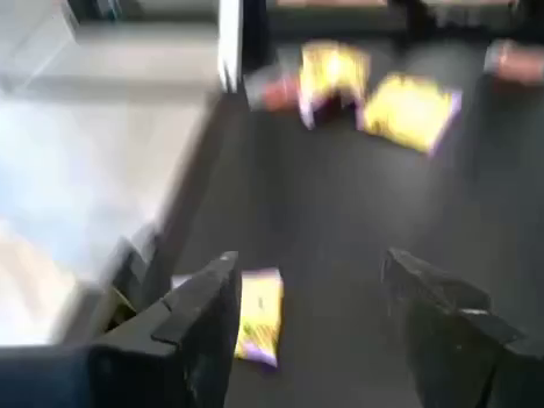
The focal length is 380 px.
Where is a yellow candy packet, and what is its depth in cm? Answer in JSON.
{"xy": [410, 109], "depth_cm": 39.2}
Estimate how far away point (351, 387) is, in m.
0.24
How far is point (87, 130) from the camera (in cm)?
172.2
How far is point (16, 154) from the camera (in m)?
1.67
